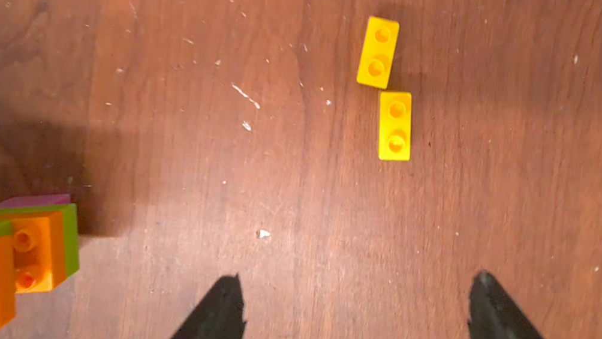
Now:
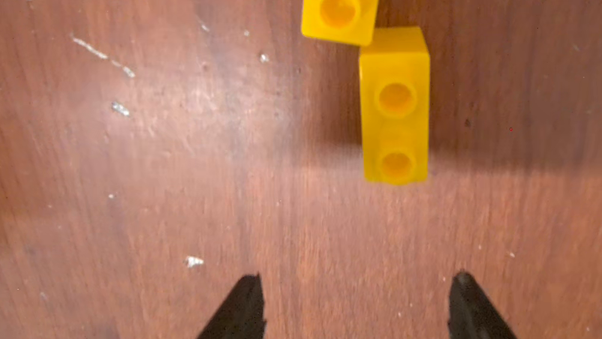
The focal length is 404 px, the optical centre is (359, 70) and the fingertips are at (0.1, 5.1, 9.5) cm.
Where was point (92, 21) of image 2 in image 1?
[245, 77]
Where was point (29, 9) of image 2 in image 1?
[214, 69]
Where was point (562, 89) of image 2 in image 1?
[475, 127]
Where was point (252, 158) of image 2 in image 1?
[313, 159]
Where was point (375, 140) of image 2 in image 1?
[385, 132]
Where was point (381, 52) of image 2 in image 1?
[391, 91]
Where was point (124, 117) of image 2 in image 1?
[247, 131]
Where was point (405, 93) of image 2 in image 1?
[401, 110]
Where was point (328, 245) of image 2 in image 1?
[349, 223]
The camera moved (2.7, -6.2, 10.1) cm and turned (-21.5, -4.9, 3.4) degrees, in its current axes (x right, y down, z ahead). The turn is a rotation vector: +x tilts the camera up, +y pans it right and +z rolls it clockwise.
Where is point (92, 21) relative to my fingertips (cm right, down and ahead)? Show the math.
Same point in image 1: (245, 77)
Lens distortion: small
With the camera's turn undone = (245, 77) rotated by (21.5, 4.9, -3.4) degrees = (272, -73)
Parallax in x = 272 - 92 = 180 px
Pixels from centre = 272 - 359 = -87 px
Depth = (focal length · move right - pixels from centre · move ahead) / parallax = (404 · 2.7 - (-87) · 10.1) / 180 = (1090.8 - (-878.7)) / 180 = 1969.5 / 180 = 10.9 cm
Right of the camera = (x - centre x) · depth / focal length = (92 - 359) · 10.9 / 404 = -7.2 cm
Down from the camera = (y - centre y) · depth / focal length = (21 - 70) · 10.9 / 404 = -1.3 cm
Offset = (right, down, depth) - fingertips = (-7.2, -1.3, 10.9) - (0.1, 5.1, 9.5) = (-7.3, -6.4, 1.4) cm
Would closing now pinch that exact spot? no
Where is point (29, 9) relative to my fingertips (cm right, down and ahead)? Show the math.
Same point in image 1: (214, 69)
Lens distortion: small
With the camera's turn undone = (214, 69) rotated by (21.5, 4.9, -3.4) degrees = (239, -80)
Parallax in x = 239 - 29 = 210 px
Pixels from centre = 239 - 359 = -120 px
Depth = (focal length · move right - pixels from centre · move ahead) / parallax = (404 · 2.7 - (-120) · 10.1) / 210 = (1090.8 - (-1212)) / 210 = 2302.8 / 210 = 11.0 cm
Right of the camera ≈ -9.0 cm
Down from the camera ≈ -1.5 cm
Offset = (right, down, depth) - fingertips = (-9.0, -1.5, 11.0) - (0.1, 5.1, 9.5) = (-9.1, -6.6, 1.5) cm
Would closing now pinch that exact spot? no
